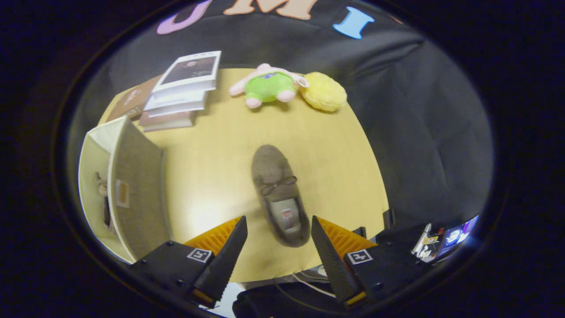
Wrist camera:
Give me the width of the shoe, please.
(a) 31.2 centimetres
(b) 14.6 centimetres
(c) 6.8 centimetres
(c) 6.8 centimetres
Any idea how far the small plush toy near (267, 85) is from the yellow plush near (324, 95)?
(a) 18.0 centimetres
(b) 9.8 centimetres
(a) 18.0 centimetres
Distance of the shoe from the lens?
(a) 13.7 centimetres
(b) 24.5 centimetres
(b) 24.5 centimetres
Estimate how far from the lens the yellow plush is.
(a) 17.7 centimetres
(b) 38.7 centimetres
(b) 38.7 centimetres
